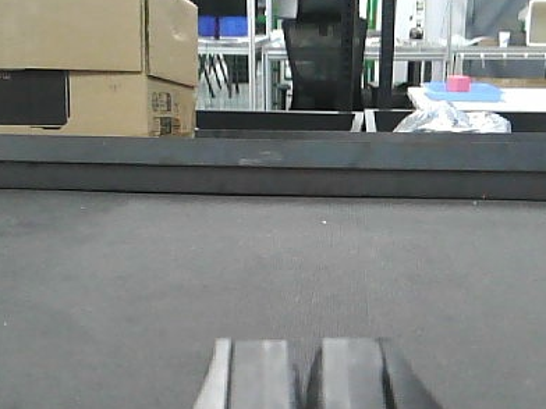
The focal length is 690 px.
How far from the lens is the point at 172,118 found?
1.054 m

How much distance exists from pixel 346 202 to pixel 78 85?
1.307 feet

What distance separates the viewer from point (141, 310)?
0.582 m

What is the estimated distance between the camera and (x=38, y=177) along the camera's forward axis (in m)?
0.961

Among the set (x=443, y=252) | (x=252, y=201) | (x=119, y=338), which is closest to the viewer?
(x=119, y=338)

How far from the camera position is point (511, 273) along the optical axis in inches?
25.53

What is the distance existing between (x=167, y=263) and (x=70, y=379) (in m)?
0.222

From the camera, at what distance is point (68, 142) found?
93.7 centimetres

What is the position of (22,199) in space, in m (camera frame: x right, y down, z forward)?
(-0.326, -0.006, 0.918)

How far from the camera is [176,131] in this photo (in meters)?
1.080

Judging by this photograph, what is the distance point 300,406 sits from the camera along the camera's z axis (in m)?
0.101

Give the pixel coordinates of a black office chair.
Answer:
(318,45)

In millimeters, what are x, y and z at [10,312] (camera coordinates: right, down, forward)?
(-216, 89, 581)

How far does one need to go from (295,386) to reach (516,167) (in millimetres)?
839

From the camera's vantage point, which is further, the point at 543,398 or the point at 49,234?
the point at 49,234

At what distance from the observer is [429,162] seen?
2.931 feet

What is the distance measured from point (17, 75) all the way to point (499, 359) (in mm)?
748

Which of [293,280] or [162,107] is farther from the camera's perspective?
[162,107]
